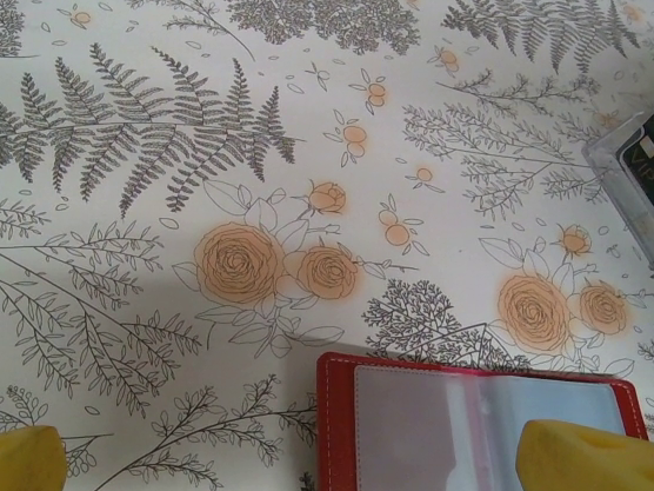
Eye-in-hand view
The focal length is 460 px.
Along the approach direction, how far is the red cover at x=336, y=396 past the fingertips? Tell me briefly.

0.069 m.

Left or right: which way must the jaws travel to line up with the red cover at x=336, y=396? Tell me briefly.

Right, judging by the image.

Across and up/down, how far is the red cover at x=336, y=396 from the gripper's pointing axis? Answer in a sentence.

The sideways and vertical offset from the gripper's axis to the red cover at x=336, y=396 is 0.019 m to the right and 0.046 m down.

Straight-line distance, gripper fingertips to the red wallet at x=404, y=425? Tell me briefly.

Approximately 0.102 m.

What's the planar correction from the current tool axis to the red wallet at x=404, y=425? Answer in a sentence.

It's 0.046 m to the right and 0.060 m down.

